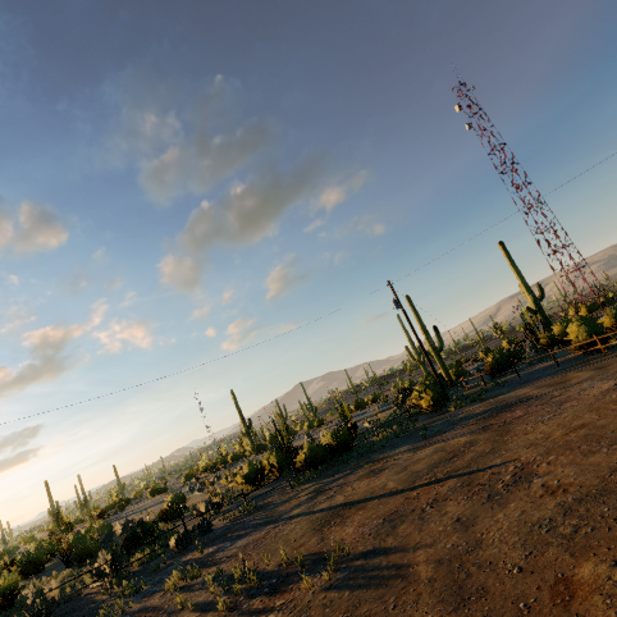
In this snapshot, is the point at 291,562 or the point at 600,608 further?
the point at 291,562

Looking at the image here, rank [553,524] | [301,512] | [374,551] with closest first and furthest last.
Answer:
[553,524]
[374,551]
[301,512]

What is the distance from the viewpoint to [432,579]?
5912 mm

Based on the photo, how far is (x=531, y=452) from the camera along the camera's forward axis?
9.18m

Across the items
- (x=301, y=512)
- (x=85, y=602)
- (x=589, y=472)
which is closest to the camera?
(x=589, y=472)

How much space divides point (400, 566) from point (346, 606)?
1.13m

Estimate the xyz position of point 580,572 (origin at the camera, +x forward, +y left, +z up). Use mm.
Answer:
(4552, -3129, -3053)

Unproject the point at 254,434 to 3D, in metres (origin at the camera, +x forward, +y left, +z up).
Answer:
(64.65, 8.45, -20.14)

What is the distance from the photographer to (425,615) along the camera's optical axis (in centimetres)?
513

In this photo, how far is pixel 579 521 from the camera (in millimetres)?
5561

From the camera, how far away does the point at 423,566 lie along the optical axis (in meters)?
6.39

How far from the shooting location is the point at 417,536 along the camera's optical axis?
7553 mm

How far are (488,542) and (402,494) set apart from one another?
4.74 m

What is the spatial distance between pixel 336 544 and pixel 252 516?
871 cm

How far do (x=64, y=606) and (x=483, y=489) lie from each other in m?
16.3

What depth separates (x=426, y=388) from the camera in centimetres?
2662

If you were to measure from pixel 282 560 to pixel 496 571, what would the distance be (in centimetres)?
529

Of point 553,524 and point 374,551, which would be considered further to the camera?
point 374,551

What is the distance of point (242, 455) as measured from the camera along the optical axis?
244 feet

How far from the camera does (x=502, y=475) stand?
344 inches

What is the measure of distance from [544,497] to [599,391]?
6.79 m

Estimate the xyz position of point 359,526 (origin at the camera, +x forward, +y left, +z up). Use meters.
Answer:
(9.58, -1.21, -5.20)

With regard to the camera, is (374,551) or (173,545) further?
(173,545)
